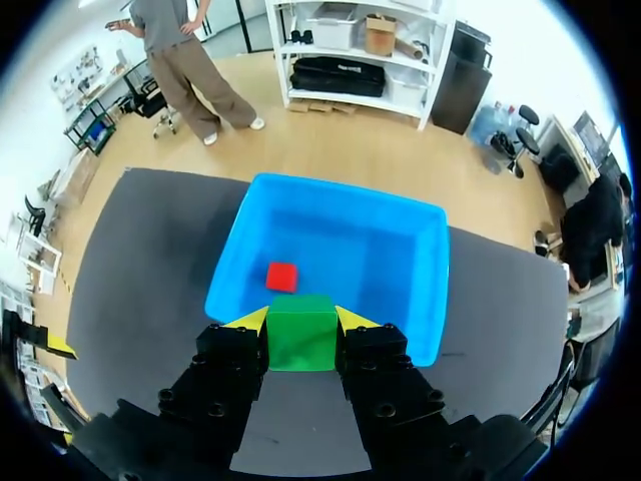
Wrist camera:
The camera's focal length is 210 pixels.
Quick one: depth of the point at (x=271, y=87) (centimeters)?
I'd estimate 171.0 cm.
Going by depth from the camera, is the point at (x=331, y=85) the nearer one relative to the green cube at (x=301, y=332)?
No
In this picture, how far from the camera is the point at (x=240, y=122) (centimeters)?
Somewhere near 138.3 cm.
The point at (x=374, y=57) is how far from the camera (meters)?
It's 0.911 m away.
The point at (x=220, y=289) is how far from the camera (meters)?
About 0.191 m from the camera.
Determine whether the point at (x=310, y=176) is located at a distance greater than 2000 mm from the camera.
No
